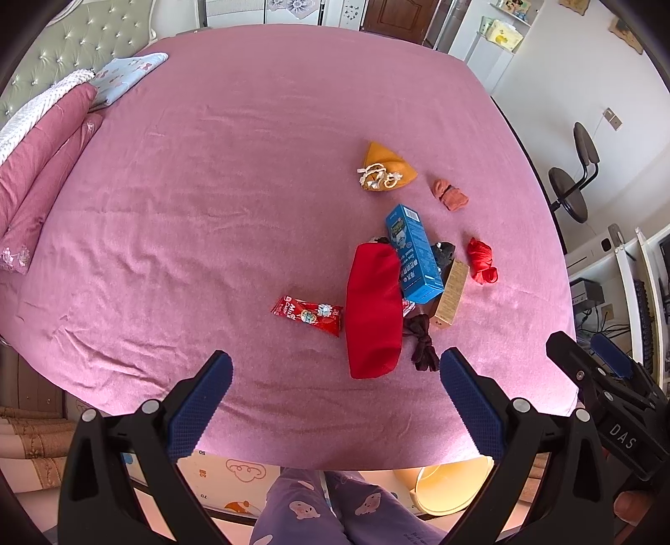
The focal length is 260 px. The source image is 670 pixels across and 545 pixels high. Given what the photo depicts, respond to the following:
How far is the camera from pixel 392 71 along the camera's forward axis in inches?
29.87

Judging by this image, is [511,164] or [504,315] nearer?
[504,315]

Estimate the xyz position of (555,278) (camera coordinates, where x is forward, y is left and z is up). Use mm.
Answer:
(515, -596, 4)

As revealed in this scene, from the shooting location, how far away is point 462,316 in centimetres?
43.9

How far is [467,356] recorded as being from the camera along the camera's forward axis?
0.409 m

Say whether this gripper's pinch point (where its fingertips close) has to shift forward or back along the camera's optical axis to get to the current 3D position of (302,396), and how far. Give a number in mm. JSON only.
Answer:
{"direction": "forward", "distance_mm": 227}

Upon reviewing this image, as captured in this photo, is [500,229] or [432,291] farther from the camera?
[500,229]

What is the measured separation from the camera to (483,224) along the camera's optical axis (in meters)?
0.525

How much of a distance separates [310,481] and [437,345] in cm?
44.7

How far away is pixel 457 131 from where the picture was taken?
2.146 ft

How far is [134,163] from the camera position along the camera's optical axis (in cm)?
48.3

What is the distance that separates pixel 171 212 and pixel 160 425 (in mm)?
517

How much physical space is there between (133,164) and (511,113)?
2868 mm

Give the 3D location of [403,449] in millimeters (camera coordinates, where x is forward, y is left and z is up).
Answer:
(340, -109, -270)

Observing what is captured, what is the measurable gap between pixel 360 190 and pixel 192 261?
0.357 metres

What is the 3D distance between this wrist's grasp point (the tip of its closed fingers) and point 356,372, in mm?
232

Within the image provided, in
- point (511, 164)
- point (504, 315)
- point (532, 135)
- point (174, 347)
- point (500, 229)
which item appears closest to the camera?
point (174, 347)

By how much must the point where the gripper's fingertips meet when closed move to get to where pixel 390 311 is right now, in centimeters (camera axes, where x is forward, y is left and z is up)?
(24.3, -8.1, -1.1)

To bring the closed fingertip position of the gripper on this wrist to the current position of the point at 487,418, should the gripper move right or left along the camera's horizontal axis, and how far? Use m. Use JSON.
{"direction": "right", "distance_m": 0.052}

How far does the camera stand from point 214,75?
0.646 meters

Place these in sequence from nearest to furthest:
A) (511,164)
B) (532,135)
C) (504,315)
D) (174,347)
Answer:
(174,347)
(504,315)
(511,164)
(532,135)

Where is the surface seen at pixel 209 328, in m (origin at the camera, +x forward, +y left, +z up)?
(0.379, 0.206, -0.077)

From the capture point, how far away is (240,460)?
31.1 cm

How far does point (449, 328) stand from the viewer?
0.427m

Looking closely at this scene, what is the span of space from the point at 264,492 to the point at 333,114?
1226 mm

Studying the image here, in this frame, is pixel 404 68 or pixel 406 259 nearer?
pixel 406 259

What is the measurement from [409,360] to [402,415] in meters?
0.092
